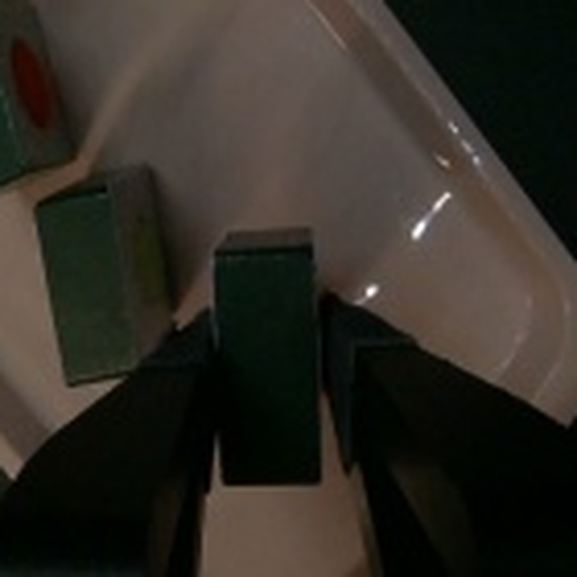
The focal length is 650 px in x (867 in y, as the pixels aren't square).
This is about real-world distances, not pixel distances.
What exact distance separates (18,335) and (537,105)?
0.161 m

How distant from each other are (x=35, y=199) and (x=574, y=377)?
16.1 centimetres

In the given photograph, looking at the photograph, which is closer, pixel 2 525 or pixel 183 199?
pixel 2 525

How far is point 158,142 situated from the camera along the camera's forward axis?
0.606ft

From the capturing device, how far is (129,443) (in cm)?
8.8

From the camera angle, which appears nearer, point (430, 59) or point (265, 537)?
point (430, 59)

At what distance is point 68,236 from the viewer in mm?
149

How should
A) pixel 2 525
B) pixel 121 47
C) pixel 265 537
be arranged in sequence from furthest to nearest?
pixel 265 537, pixel 121 47, pixel 2 525

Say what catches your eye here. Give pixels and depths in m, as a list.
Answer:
- flat pink tray (282, 68): 0.182 m
- dark green sushi block (265, 315): 0.122 m

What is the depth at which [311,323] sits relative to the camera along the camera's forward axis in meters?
0.122

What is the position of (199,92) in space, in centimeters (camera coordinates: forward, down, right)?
(18.3, -4.2, -2.6)

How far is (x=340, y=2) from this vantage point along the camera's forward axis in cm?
17.4

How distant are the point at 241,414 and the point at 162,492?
0.045 m

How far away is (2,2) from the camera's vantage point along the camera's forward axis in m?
0.155

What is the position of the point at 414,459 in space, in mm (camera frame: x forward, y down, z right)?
(92, 18, 17)

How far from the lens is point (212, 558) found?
205 mm

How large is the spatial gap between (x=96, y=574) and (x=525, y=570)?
4.7cm

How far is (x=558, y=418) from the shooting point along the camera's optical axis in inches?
7.47
